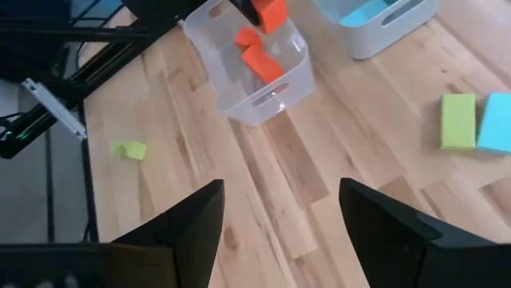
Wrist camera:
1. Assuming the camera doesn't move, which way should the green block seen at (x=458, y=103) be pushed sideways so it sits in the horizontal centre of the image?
left
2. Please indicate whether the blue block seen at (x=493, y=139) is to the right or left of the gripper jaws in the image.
right
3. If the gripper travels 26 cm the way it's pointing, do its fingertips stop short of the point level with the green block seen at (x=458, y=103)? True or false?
false
